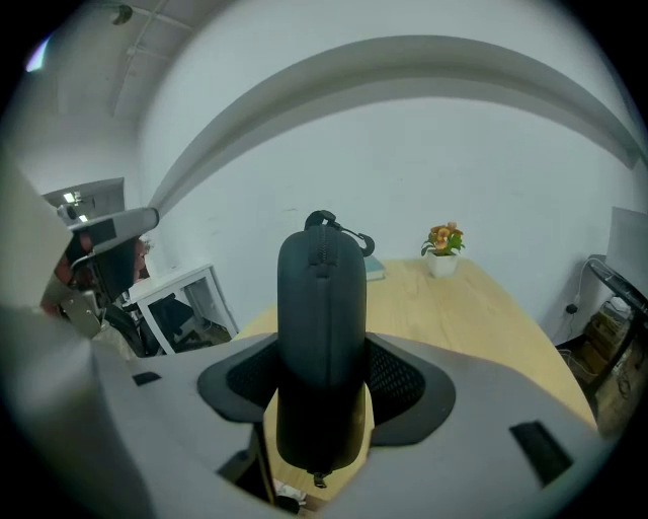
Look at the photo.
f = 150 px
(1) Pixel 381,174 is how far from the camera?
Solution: 481 millimeters.
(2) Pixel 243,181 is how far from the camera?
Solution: 681 millimeters.
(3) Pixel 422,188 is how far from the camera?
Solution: 448 millimeters.
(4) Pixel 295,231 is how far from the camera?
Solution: 660 millimeters.
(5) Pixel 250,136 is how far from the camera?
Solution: 593 millimeters.
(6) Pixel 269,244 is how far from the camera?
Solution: 735 millimeters.
